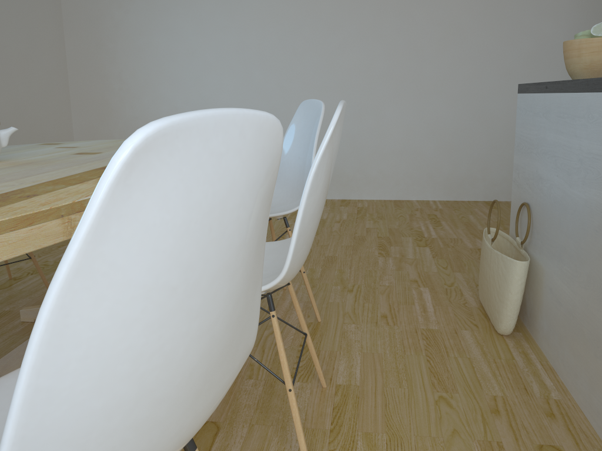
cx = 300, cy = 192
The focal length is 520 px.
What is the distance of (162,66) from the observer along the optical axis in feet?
15.3

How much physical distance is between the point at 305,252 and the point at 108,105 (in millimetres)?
4061

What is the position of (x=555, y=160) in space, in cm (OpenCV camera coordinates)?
(86, -11, 175)

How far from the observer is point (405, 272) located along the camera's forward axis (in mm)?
2720

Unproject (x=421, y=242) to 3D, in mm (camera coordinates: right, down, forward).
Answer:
(755, 311, 3268)

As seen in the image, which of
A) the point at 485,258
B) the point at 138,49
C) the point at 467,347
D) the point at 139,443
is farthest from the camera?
the point at 138,49

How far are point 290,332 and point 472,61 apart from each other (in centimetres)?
315

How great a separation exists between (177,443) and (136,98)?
449cm

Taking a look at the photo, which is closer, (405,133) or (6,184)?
(6,184)

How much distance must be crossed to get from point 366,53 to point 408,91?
0.48 metres

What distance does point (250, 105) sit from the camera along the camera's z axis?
4.62 metres

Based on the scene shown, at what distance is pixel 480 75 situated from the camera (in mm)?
4319

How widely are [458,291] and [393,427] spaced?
112 centimetres

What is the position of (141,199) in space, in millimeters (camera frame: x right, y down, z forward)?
(-134, 6, 437)

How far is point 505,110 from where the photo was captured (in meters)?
4.34

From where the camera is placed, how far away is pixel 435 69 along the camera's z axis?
436 centimetres

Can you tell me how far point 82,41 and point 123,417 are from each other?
4.85 metres

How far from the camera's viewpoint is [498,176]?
175 inches

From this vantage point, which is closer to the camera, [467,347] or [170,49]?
[467,347]

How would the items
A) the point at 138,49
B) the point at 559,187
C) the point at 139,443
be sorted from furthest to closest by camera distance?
the point at 138,49 → the point at 559,187 → the point at 139,443

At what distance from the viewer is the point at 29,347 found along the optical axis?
419mm

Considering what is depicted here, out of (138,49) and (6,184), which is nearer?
(6,184)

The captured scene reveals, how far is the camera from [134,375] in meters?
0.50
